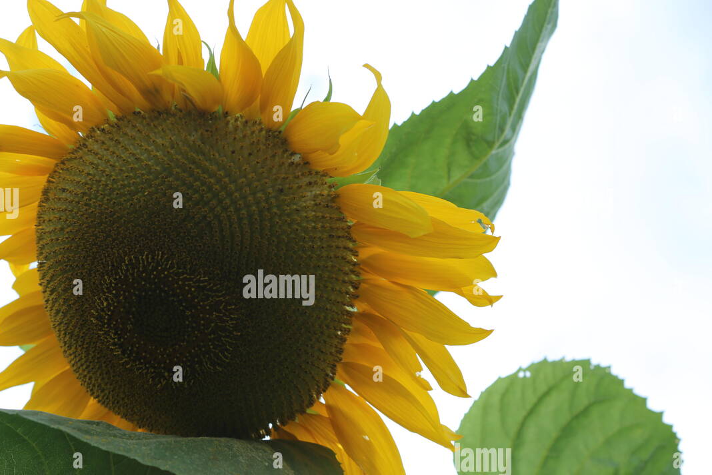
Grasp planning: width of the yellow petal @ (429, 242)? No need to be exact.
The true width of the yellow petal @ (429, 242) is 2 cm.
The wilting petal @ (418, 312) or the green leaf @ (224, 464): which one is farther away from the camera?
Of the wilting petal @ (418, 312) and the green leaf @ (224, 464), the more remote from the camera is the wilting petal.
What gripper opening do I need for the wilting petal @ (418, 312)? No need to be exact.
Side to side, the width of the wilting petal @ (418, 312) is about 2 cm.
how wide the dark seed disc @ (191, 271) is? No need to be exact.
Side to side, the width of the dark seed disc @ (191, 271) is about 16 cm.
